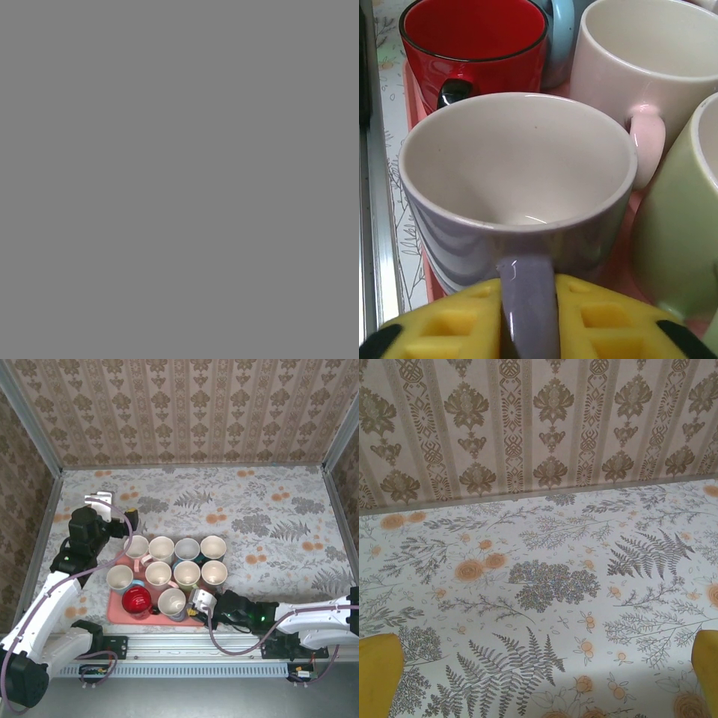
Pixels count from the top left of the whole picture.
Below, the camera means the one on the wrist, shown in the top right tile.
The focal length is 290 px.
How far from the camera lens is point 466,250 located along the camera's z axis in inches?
3.38

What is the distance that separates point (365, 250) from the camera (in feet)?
0.570

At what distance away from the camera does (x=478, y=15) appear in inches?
7.96

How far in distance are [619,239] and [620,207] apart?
0.333 ft

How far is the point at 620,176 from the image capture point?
0.113 meters

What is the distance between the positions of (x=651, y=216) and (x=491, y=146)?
82 millimetres

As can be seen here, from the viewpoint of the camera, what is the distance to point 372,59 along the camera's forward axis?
286mm

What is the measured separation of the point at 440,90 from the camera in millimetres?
146

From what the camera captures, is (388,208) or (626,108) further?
(388,208)

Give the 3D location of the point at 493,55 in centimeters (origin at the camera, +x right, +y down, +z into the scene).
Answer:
(-3.4, -9.6, 22.3)

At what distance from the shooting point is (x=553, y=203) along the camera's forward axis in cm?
16.1

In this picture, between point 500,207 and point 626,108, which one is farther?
point 500,207

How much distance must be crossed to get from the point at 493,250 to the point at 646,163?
0.256 feet

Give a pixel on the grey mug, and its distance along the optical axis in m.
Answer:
[515,172], 0.156 m

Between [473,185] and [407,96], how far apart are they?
0.141 meters

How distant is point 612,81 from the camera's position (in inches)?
5.37

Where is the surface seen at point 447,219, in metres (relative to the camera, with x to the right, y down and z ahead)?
(-0.026, 0.011, 0.080)

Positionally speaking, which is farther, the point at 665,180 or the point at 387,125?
the point at 387,125
